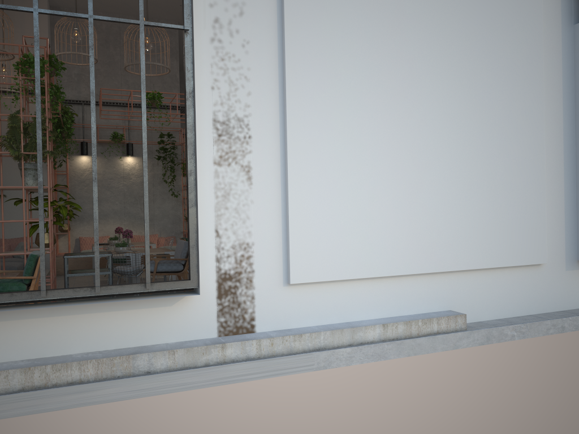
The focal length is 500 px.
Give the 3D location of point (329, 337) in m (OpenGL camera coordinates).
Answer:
(0.45, -1.34, -5.55)

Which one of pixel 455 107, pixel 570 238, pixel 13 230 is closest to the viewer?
pixel 455 107

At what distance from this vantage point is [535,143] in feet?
22.9

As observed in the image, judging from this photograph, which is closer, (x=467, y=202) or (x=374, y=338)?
(x=374, y=338)

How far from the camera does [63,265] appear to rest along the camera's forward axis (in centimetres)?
1304

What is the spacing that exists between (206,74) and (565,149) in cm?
531

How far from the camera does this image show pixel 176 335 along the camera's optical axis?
5.20 meters

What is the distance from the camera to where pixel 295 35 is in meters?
5.62

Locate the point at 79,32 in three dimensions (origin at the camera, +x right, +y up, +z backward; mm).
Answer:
(-5865, 5155, -14001)

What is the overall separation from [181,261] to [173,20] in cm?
1023

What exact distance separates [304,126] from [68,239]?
964cm

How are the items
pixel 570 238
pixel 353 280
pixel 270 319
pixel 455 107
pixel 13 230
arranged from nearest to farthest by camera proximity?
pixel 270 319 < pixel 353 280 < pixel 455 107 < pixel 570 238 < pixel 13 230

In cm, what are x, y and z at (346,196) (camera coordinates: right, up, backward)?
(66, 24, -586)

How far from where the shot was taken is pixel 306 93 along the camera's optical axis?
5671 mm

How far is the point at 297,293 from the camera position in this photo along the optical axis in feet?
18.7

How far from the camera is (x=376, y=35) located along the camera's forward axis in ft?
19.7

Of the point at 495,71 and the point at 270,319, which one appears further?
the point at 495,71

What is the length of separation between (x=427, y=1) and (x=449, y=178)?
2237 millimetres

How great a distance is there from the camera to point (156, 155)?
564 inches

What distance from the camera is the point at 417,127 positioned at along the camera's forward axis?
6.23 m

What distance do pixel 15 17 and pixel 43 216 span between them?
10704 millimetres

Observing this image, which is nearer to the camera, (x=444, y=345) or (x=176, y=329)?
(x=176, y=329)

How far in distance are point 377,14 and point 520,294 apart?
4.22m
